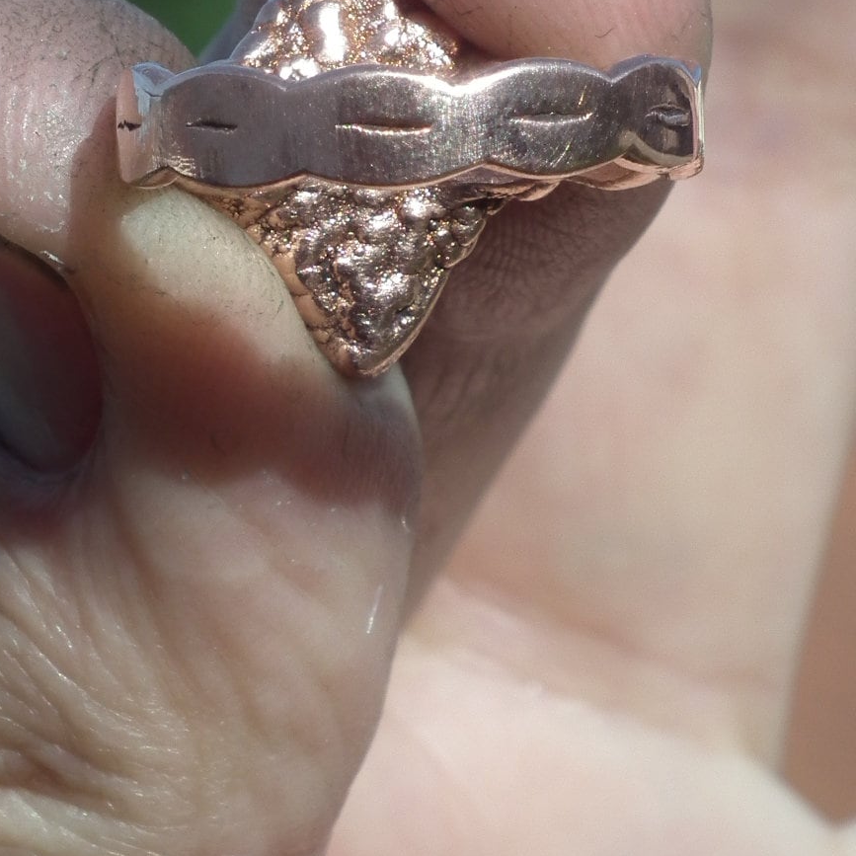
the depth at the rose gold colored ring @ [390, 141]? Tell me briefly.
I'd say 95 mm.
